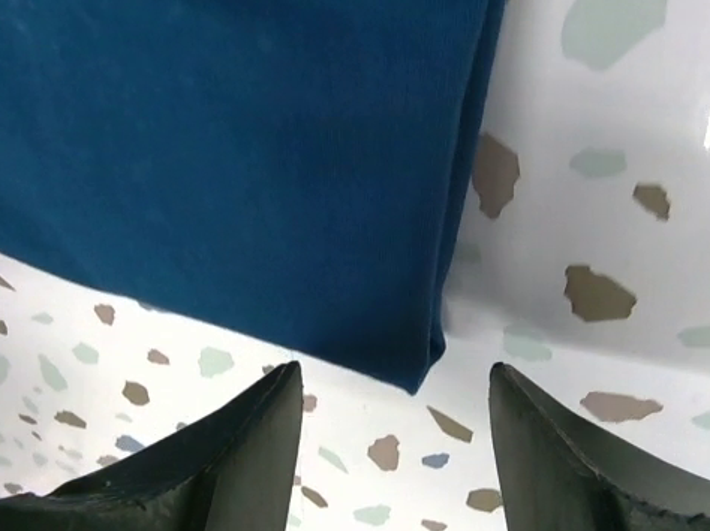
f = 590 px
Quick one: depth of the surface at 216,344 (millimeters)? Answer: 208 mm
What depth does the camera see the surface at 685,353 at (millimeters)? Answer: 142 mm
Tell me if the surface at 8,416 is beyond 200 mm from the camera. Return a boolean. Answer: true
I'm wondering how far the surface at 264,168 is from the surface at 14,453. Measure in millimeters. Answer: 274 mm
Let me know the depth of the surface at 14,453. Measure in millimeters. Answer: 323 mm
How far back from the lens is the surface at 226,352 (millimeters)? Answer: 208 mm
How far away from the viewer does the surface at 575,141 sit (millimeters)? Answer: 125 mm
